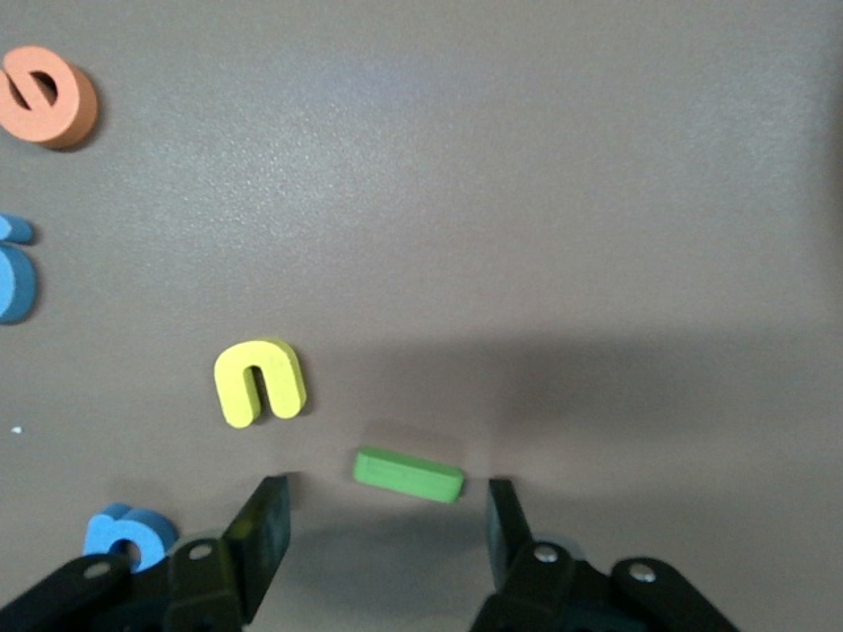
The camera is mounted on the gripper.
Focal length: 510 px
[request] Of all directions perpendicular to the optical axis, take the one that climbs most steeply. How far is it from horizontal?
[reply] approx. 5°
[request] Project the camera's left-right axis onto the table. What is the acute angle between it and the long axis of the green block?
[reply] approx. 14°
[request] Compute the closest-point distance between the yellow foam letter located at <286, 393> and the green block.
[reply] approx. 21 millimeters
